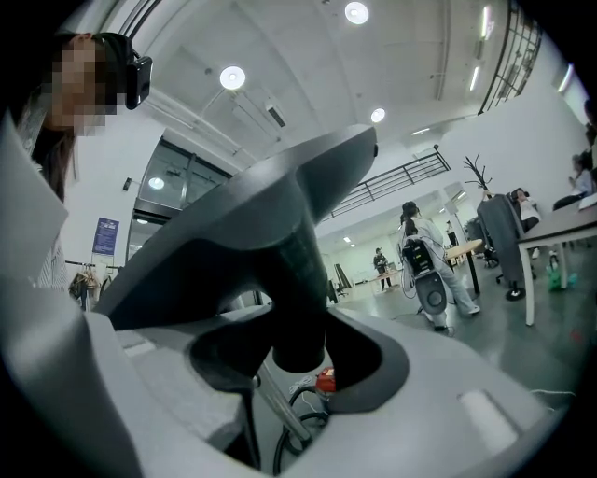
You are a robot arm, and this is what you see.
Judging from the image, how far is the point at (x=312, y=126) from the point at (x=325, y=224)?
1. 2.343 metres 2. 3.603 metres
2
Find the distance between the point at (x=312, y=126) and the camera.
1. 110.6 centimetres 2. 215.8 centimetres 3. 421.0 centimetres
3
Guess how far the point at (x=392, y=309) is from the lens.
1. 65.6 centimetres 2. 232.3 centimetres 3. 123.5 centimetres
2
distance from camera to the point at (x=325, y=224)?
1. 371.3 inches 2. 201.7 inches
2
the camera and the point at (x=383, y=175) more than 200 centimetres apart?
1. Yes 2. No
1
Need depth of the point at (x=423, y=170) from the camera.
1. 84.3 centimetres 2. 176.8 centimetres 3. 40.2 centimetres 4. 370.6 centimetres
4
